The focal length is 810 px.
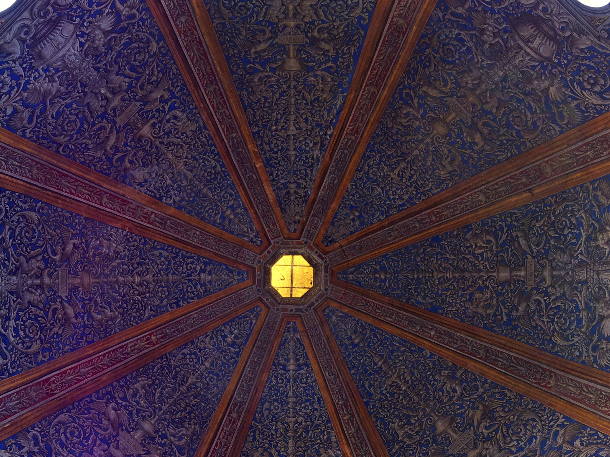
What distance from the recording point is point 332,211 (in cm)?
1878

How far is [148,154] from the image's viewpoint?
17.8m

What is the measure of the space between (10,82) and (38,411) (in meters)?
6.44

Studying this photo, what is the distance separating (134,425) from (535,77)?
35.6ft

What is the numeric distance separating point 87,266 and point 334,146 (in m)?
6.00

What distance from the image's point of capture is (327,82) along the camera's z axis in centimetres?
1767

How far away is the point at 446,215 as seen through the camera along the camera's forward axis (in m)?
18.2

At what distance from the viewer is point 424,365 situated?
709 inches

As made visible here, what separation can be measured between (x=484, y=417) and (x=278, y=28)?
9126 mm

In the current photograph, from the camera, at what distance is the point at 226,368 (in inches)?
720

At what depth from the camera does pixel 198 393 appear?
17.9 m

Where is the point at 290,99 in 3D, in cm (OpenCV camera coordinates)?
(-32, -279, 1789)

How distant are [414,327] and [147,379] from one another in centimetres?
609

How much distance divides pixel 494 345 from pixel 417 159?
4.37 metres

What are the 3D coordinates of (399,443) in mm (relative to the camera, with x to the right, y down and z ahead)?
(2065, 4713, 17517)

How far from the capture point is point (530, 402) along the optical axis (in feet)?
54.4

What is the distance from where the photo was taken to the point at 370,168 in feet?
60.3

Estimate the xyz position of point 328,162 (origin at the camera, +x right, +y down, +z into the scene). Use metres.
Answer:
(0.52, -1.46, 18.46)
